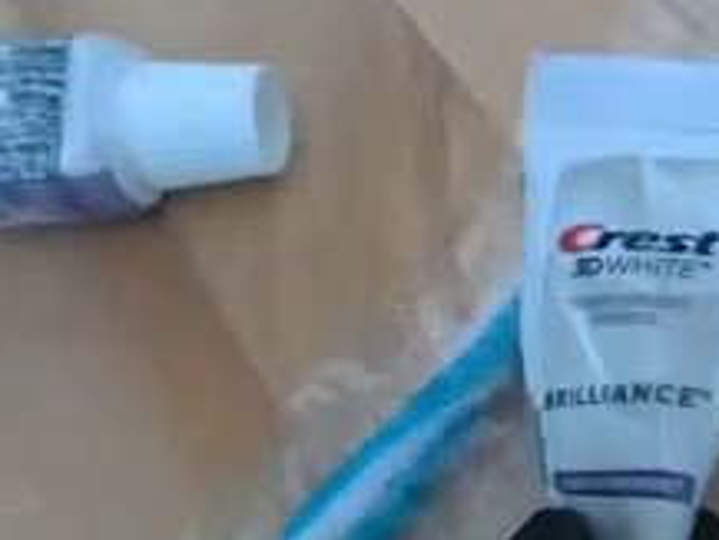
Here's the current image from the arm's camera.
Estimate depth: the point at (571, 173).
4 inches.

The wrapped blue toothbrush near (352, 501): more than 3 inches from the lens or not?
Yes.

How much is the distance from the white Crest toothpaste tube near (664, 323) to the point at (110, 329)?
3 inches.

